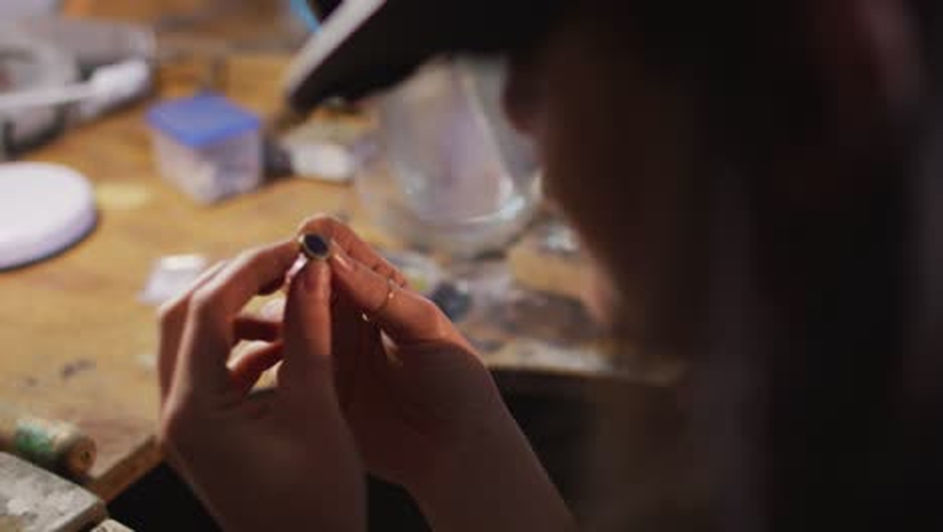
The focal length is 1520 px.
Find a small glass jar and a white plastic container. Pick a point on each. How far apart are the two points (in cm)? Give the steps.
Small glass jar: pixel (450, 162), depth ≈ 99.8 cm
White plastic container: pixel (206, 146), depth ≈ 99.4 cm
Difference across the image ≈ 15.9 cm
Depth difference = 99.8 - 99.4 = 0.4 cm
Total distance = sqrt(difference across the image^2 + depth difference^2) = sqrt(15.9^2 + 0.4^2) = 15.9 cm
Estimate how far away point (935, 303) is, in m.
0.548
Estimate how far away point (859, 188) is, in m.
0.547
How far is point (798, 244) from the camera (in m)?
0.560
